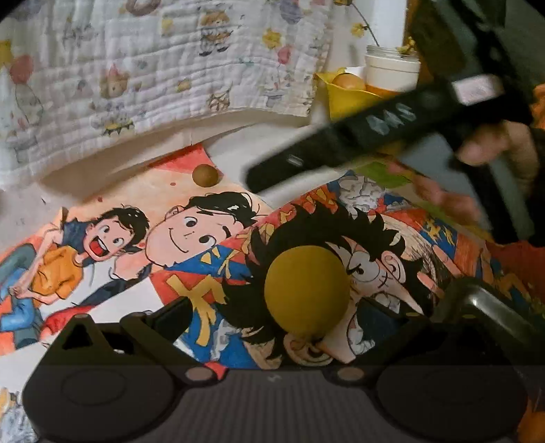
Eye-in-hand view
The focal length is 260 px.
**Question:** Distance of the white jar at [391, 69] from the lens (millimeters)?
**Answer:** I'd estimate 282 mm.

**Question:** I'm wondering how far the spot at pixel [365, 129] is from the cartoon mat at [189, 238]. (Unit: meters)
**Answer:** I'd say 0.186 m.

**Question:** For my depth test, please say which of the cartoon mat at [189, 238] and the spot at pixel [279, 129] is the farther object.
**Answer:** Looks like the spot at pixel [279, 129].

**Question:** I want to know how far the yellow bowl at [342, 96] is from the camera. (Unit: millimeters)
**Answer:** Roughly 320 mm.

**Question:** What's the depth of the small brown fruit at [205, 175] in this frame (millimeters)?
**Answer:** 287 mm or so.

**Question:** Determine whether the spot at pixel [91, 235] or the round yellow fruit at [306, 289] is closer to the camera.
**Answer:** The round yellow fruit at [306, 289] is the nearer one.

